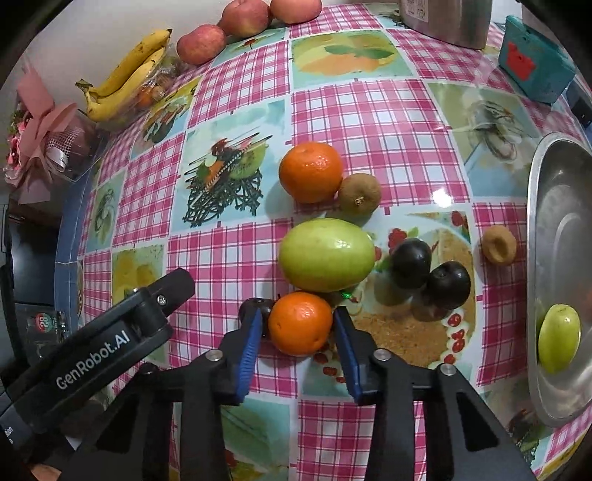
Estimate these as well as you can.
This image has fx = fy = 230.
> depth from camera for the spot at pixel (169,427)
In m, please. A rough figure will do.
0.05
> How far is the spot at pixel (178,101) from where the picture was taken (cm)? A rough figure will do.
23
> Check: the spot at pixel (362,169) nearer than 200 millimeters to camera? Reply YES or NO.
YES
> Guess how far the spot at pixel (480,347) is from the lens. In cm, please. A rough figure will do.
10
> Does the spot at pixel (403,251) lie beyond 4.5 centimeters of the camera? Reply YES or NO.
YES
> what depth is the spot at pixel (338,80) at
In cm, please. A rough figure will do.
16
